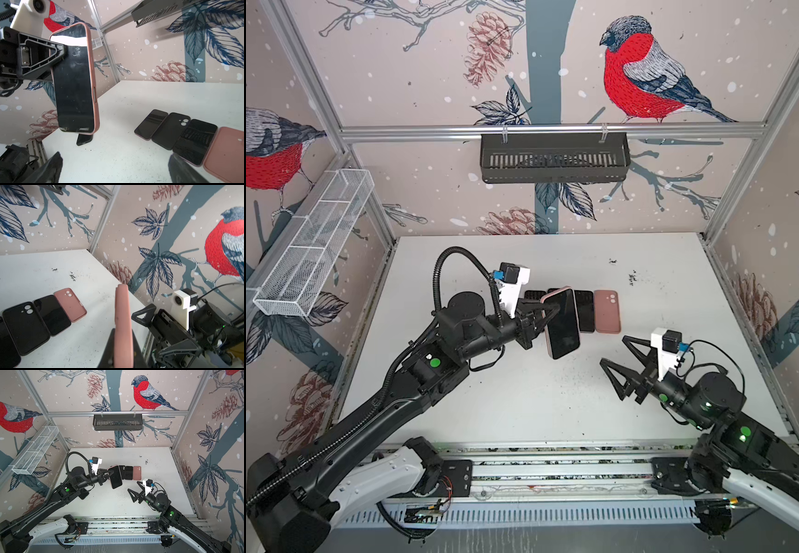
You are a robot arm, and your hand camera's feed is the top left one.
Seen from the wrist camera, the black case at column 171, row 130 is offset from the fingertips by 19.5 cm right.
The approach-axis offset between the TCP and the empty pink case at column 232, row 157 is 10.9 cm.
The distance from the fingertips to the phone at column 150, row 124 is 36.8 cm.
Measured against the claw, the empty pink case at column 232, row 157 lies right.
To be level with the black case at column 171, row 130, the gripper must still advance 22.5 cm.
